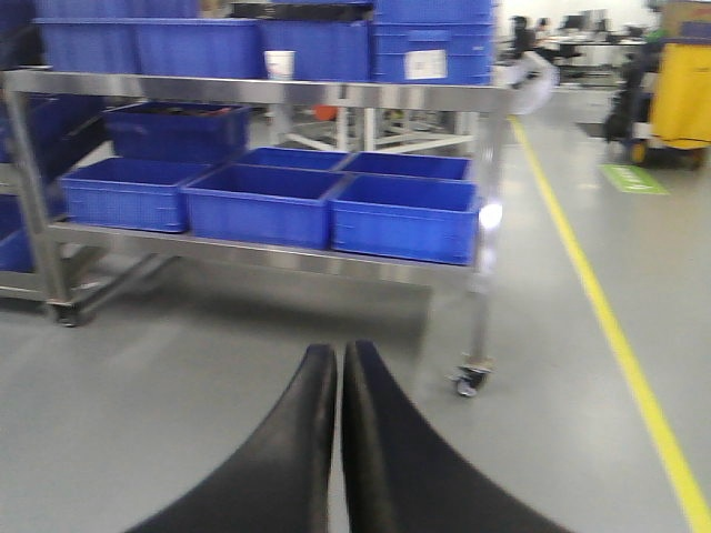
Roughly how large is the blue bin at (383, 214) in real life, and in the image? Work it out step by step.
Actual size ≈ 39.8 cm
Edges: (334, 210), (476, 224)
Apparent size = √((476 - 334)² + (224 - 210)²) = 143 px
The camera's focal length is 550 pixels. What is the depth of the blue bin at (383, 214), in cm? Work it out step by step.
Distance = focal length · actual size / apparent size = 550 · 39.8 / 143 = 153.1 cm
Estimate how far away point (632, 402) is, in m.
1.633
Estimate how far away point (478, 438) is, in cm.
147.7
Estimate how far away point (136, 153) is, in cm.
201.7
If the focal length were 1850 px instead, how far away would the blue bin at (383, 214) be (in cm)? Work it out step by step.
Distance = focal length · actual size / apparent size = 1850 · 39.8 / 143 = 514.9 cm
